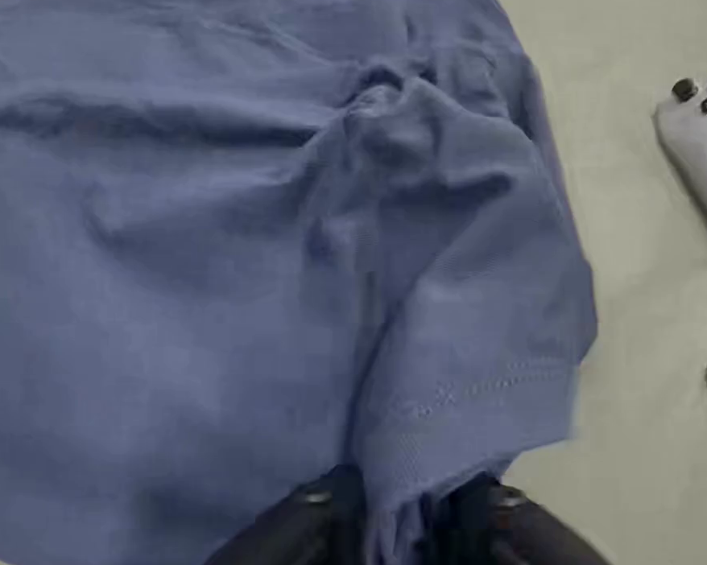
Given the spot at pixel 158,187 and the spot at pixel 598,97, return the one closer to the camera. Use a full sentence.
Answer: Of the spot at pixel 158,187 and the spot at pixel 598,97, nearest the camera position is the spot at pixel 158,187.
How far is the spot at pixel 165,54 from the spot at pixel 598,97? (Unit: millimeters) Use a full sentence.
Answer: From the spot at pixel 165,54 to the spot at pixel 598,97 it is 213 millimetres.
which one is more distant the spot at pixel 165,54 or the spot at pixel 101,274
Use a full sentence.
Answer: Comparing the spot at pixel 101,274 and the spot at pixel 165,54, the more distant object is the spot at pixel 165,54.
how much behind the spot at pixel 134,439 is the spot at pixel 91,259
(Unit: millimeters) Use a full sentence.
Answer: From the viewpoint, the spot at pixel 91,259 is farther than the spot at pixel 134,439 by approximately 21 millimetres.
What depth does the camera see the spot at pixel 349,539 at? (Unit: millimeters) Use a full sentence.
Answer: The range from the camera to the spot at pixel 349,539 is 84 millimetres.
